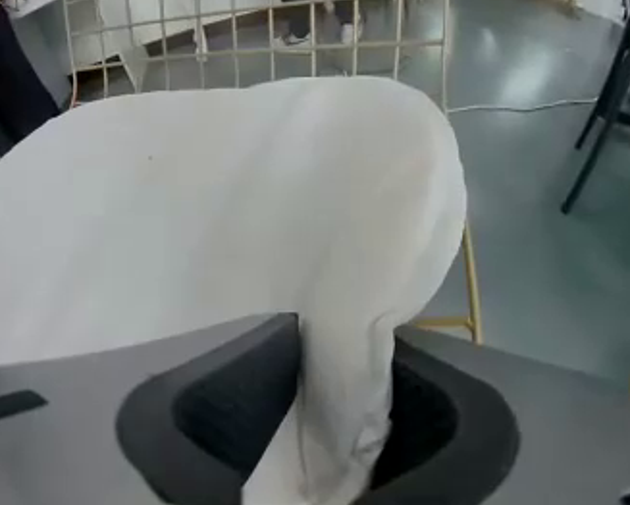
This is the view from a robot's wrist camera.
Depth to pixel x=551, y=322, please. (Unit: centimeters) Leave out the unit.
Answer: 52.9
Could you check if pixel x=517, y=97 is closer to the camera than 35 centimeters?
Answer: No.
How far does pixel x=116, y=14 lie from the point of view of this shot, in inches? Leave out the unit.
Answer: 40.2
